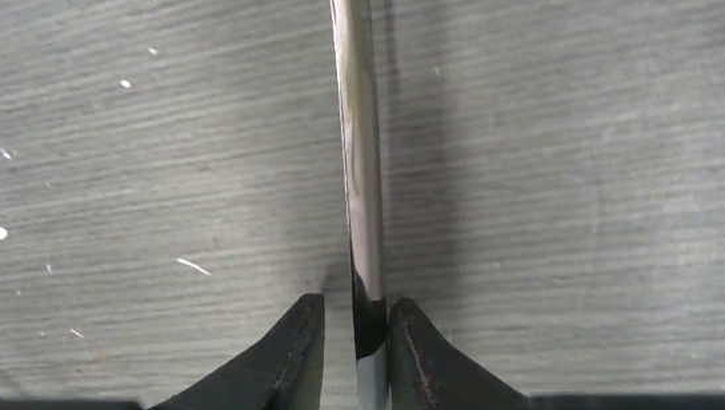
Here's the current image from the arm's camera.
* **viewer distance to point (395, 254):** 15 centimeters
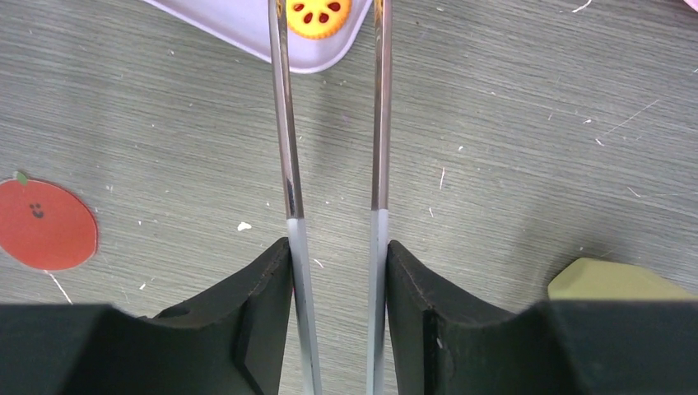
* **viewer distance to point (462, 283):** 28 centimeters
